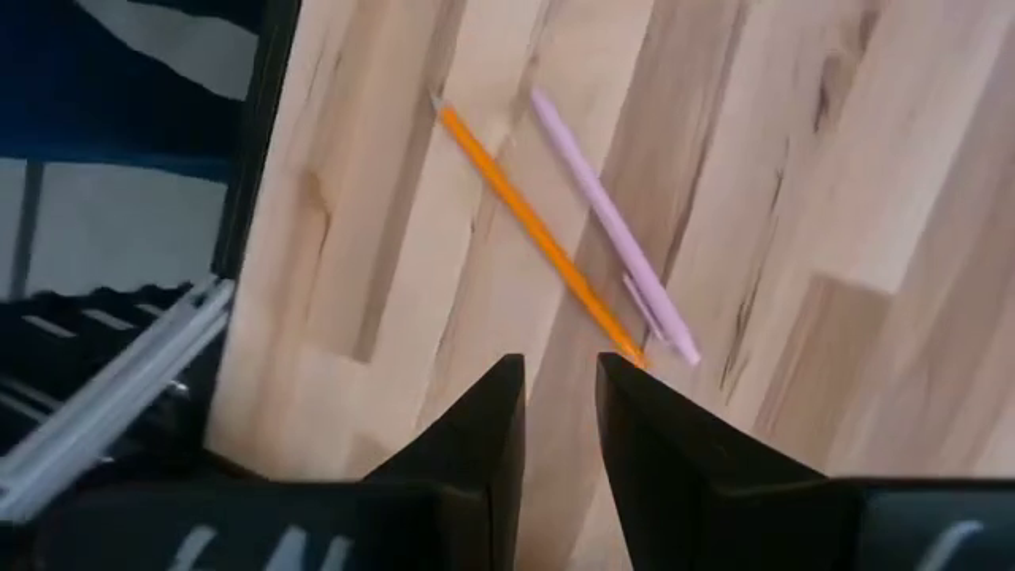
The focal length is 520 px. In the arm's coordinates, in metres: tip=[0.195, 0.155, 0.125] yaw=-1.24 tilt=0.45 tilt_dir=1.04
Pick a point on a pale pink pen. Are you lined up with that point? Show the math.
Pale pink pen: pixel (643, 284)
Where the gripper would land: (628, 322)
Gap right in the picture ≈ 0.006 m
Gap up in the picture ≈ 0.018 m
Picture right, in the arm's axes = (cos(yaw), sin(yaw)) = (cos(-1.24), sin(-1.24)) = (0.325, -0.946)
Picture up, in the arm's axes = (-sin(yaw), cos(yaw)) = (0.946, 0.325)
Move = gap right · picture right + gap up · picture up = 0.006 · (0.325, -0.946) + 0.018 · (0.946, 0.325) = (0.019, 0.000) m
Goal = tip + move = (0.195, 0.155) + (0.019, 0.000) = (0.214, 0.155) m
Length of the move = √(0.019² + 0.000²) = 0.019 m
Lined up (within 0.02 m)? 0.019 < 0.02, so yes
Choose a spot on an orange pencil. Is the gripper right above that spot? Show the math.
Orange pencil: pixel (452, 124)
Where the gripper would land: (628, 322)
Gap right in the picture ≈ -0.085 m
Gap up in the picture ≈ 0.096 m
Picture right, in the arm's axes = (cos(yaw), sin(yaw)) = (cos(-1.24), sin(-1.24)) = (0.325, -0.946)
Picture up, in the arm's axes = (-sin(yaw), cos(yaw)) = (0.946, 0.325)
Move = gap right · picture right + gap up · picture up = -0.085 · (0.325, -0.946) + 0.096 · (0.946, 0.325) = (0.063, 0.112) m
Goal = tip + move = (0.195, 0.155) + (0.063, 0.112) = (0.258, 0.267) m
Length of the move = √(0.063² + 0.112²) = 0.129 m
Lined up (within 0.02 m)? 0.129 ≥ 0.02, so no
